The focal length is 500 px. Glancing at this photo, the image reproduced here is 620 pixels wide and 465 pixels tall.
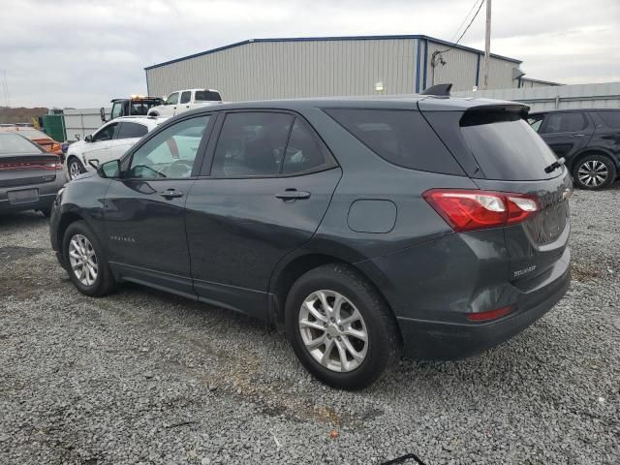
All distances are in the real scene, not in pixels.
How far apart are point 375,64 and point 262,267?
80.5ft

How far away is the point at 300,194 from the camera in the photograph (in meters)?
2.98

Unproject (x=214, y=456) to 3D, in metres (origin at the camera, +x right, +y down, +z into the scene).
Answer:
(-0.47, 1.10, 2.47)

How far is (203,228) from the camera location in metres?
3.47

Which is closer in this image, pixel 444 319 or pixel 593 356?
pixel 444 319

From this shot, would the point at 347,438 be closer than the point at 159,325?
Yes

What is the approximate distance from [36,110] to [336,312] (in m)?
87.3

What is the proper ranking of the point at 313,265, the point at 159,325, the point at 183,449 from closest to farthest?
the point at 183,449, the point at 313,265, the point at 159,325

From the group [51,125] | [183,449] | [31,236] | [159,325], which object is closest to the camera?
[183,449]

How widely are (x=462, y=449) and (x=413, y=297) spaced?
78 cm

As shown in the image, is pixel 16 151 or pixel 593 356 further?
pixel 16 151

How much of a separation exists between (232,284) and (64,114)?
113 feet

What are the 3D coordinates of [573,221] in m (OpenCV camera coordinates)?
(3.83, -0.16, 7.30)

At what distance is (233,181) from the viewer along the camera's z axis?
3.36 m

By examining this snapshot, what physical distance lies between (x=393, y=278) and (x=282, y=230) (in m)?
0.76

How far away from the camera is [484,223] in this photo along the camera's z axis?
2457 mm

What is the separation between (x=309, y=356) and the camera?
308 centimetres

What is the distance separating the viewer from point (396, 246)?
2.60 metres

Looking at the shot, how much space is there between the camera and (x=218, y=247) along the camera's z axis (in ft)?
11.2

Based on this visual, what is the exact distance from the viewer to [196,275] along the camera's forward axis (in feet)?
11.9

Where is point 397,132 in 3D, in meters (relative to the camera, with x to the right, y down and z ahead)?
(0.48, -0.55, 2.78)

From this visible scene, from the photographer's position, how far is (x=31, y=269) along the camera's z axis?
5.66m

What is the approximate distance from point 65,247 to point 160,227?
1556 mm
